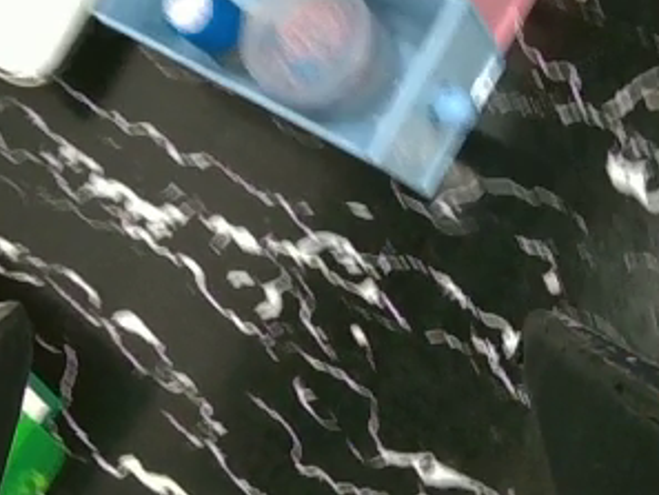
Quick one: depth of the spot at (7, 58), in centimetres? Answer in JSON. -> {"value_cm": 45.8}
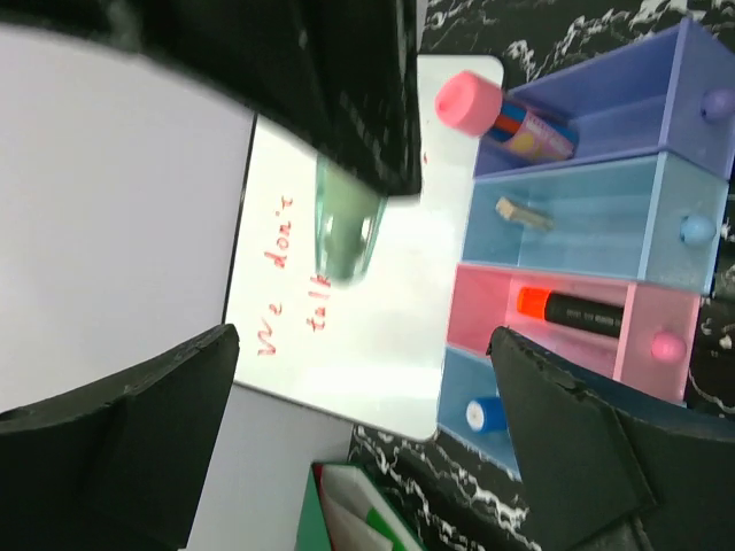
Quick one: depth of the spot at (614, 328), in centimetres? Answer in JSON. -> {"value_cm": 32.6}
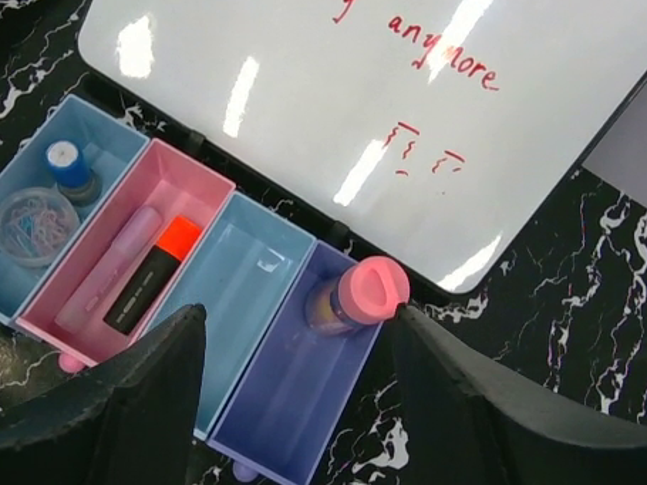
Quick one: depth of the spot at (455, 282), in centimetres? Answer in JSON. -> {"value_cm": 49.0}
